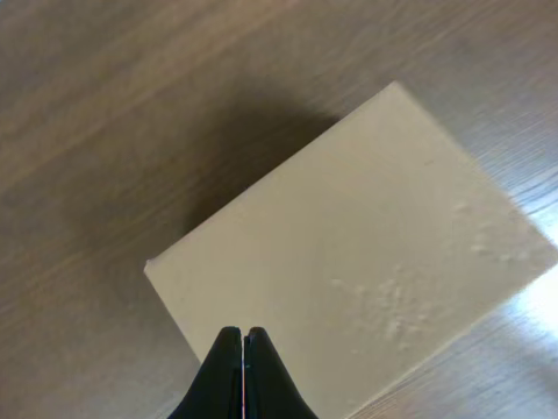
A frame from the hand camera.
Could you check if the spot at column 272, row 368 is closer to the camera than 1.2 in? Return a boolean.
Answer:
false
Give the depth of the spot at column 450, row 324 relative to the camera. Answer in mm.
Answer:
roughly 211 mm
